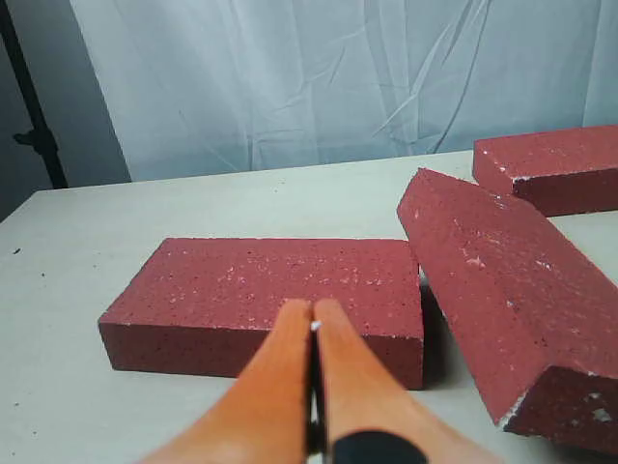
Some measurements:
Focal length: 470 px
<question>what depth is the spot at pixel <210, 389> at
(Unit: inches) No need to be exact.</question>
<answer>14 inches</answer>
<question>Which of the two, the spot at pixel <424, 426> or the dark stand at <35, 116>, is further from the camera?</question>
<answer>The dark stand at <35, 116></answer>
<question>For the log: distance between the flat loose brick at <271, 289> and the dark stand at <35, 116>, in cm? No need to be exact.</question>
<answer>57 centimetres</answer>
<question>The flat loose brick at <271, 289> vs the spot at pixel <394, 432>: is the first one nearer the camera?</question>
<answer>No</answer>
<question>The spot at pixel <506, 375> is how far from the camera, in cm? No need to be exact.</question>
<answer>23 centimetres</answer>
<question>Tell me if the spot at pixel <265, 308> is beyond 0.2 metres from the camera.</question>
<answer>Yes</answer>
